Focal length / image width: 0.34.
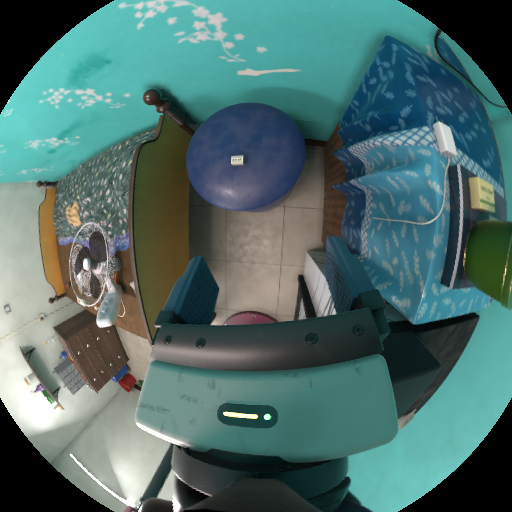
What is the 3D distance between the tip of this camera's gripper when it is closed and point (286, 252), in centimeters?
108.0

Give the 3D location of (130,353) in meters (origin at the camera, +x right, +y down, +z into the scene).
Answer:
(-1.795, 1.395, 1.799)

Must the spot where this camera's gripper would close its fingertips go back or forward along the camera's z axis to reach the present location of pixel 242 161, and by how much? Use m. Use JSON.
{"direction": "forward", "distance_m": 0.323}

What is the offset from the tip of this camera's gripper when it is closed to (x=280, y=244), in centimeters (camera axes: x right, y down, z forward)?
(15.8, -8.6, 105.6)

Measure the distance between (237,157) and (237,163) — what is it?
0.019 m

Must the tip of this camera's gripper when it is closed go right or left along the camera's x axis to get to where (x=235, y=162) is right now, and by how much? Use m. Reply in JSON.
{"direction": "left", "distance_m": 0.067}

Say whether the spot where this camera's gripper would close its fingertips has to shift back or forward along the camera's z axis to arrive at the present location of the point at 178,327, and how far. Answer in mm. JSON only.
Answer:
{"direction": "back", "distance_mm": 60}

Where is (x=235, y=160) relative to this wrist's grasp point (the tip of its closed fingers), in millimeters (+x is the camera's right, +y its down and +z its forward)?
(-67, -283, 325)

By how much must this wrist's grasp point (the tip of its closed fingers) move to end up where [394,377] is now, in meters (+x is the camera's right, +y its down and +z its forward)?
(0.186, 0.162, 0.019)

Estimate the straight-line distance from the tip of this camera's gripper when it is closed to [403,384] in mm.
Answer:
276

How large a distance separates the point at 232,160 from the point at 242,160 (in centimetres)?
3.0

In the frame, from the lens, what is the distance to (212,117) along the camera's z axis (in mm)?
463

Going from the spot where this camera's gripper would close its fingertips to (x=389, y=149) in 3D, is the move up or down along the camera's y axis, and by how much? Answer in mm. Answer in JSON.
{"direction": "up", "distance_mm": 246}

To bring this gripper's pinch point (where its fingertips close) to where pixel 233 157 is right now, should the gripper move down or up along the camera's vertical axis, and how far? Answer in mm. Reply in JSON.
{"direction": "up", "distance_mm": 294}

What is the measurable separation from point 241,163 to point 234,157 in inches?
1.13

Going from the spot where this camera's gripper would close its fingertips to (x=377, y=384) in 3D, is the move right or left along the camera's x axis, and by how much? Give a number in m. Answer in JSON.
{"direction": "right", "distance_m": 0.029}

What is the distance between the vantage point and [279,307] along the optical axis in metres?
1.284

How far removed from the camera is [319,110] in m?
0.588

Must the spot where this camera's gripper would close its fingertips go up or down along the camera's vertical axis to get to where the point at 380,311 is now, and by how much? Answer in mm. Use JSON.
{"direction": "down", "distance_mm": 17}

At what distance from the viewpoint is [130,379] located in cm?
189.1
